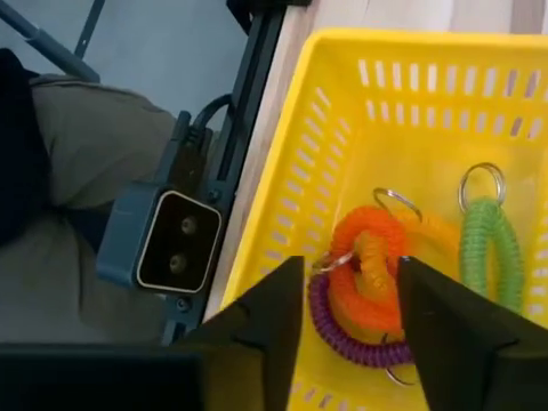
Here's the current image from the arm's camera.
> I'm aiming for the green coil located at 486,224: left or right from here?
right
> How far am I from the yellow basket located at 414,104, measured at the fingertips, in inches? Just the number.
3.5
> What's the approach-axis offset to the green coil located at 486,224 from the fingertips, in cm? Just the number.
3.6
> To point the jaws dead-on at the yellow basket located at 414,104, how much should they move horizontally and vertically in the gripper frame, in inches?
right by 1.3; up by 1.6
